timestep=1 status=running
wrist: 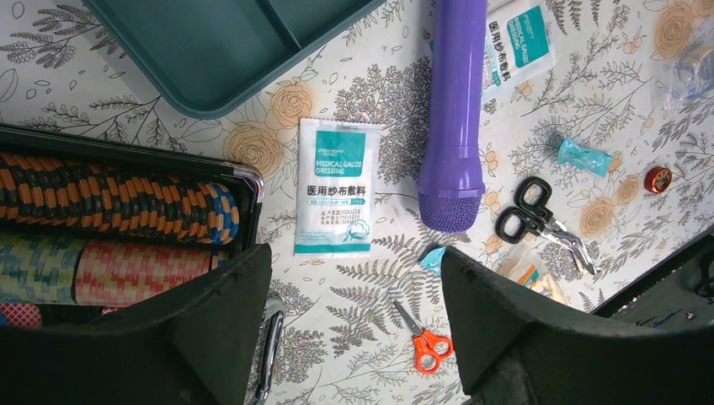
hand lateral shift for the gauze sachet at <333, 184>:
Left: 1.6 centimeters.
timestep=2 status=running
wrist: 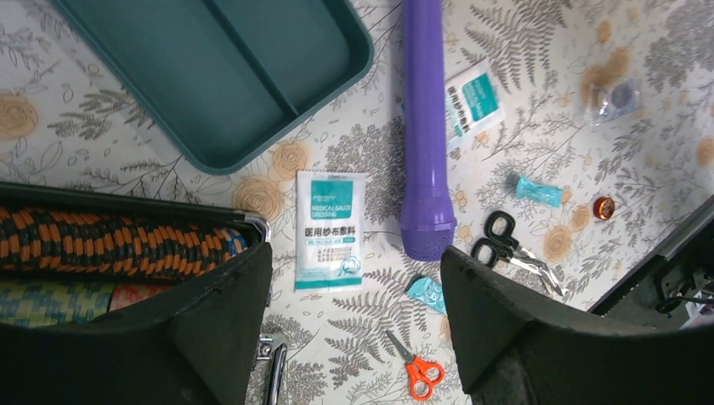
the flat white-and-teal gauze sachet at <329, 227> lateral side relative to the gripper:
Left.
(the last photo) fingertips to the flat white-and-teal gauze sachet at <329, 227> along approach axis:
10.1 centimeters.
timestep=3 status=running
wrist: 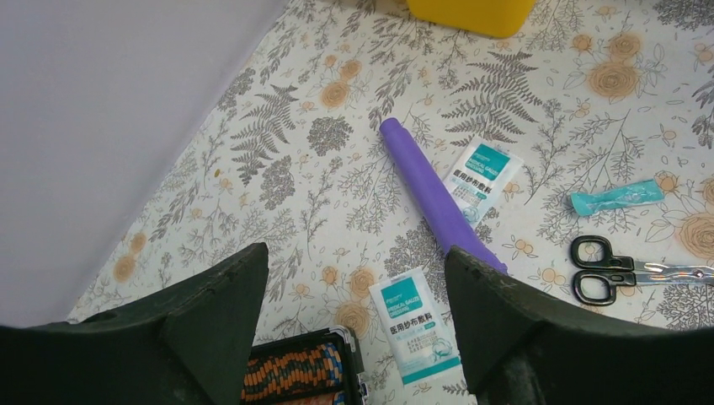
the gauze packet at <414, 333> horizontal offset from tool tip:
Right: 5.7 centimeters.
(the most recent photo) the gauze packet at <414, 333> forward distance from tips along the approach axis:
5.1 centimeters.
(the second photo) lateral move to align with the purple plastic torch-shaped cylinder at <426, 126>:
Right: 5.6 centimeters.
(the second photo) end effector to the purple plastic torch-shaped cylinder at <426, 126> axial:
15.1 centimeters.
